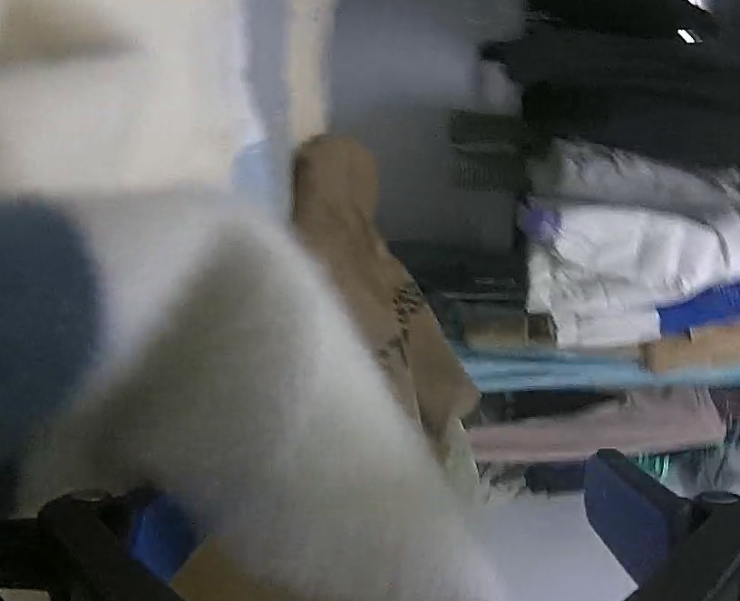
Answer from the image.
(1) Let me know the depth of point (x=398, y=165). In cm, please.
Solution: approx. 256.0cm
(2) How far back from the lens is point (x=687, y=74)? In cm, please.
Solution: approx. 145.7cm
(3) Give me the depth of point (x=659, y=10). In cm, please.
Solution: approx. 177.3cm
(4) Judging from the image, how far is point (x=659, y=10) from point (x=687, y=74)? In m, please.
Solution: approx. 0.460m
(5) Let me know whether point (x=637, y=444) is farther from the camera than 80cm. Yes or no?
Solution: yes
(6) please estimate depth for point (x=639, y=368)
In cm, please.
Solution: approx. 192.8cm
